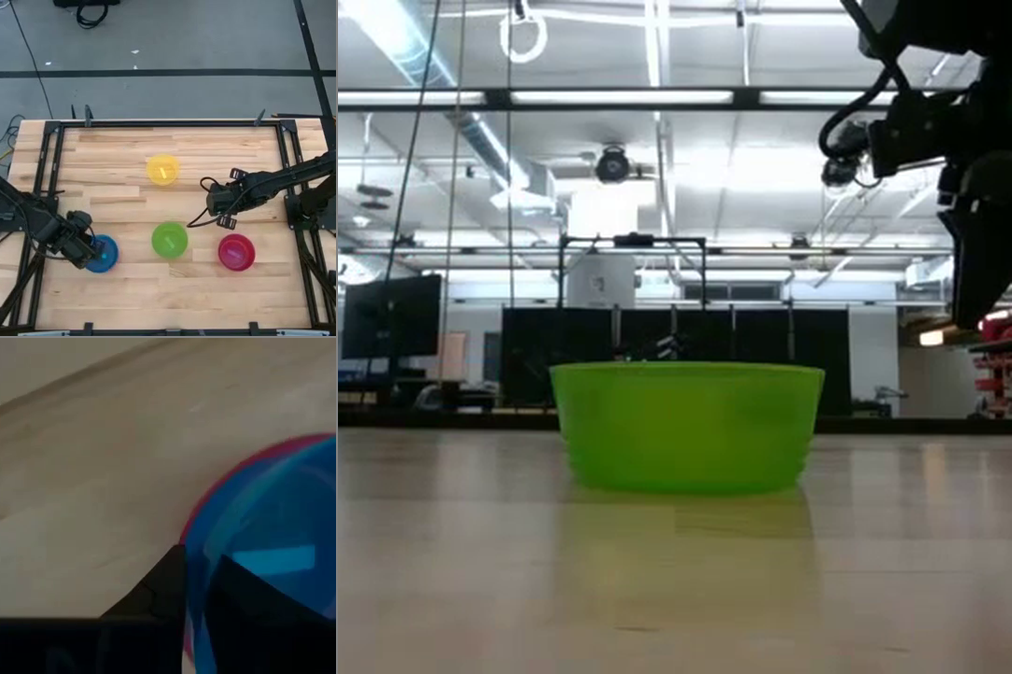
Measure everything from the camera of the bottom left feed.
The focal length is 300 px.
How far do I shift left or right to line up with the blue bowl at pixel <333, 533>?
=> Roughly 6.4 centimetres to the right.
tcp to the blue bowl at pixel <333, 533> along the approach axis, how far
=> The blue bowl at pixel <333, 533>: 2.6 centimetres.
